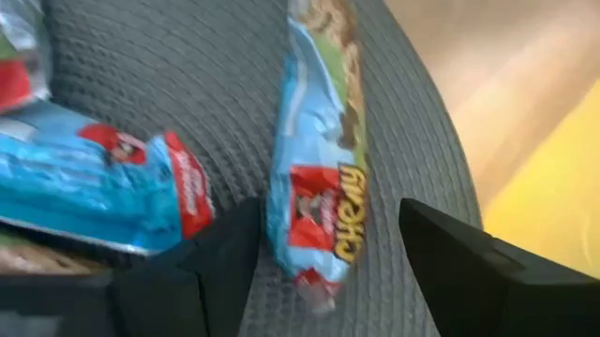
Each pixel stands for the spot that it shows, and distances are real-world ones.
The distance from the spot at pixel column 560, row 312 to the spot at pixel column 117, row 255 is 10.3 cm.
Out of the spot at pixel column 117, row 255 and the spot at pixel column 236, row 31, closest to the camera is the spot at pixel column 117, row 255.
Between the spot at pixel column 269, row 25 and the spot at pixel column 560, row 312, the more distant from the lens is the spot at pixel column 269, row 25.
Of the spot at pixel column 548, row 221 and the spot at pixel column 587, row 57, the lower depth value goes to the spot at pixel column 548, row 221.
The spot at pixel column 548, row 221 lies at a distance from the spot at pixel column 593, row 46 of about 11.7 cm.
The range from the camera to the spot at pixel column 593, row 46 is 18.3 cm.
